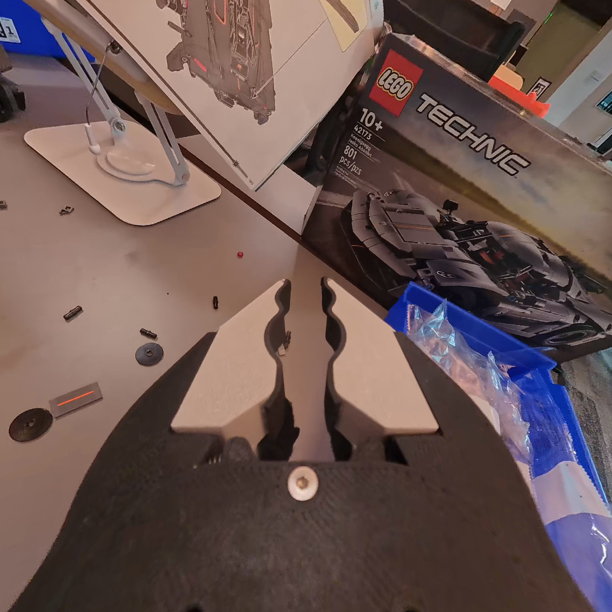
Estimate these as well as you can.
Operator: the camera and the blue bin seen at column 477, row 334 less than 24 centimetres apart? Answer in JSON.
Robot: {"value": false}
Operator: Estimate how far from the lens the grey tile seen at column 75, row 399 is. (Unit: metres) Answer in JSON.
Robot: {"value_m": 0.218}
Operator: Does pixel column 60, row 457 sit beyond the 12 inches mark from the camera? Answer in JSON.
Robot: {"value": false}
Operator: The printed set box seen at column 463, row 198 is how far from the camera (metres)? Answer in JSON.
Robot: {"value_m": 0.276}
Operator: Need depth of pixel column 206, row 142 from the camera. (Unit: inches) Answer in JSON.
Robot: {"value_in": 19.8}
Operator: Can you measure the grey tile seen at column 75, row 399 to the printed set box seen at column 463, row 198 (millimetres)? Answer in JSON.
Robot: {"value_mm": 418}
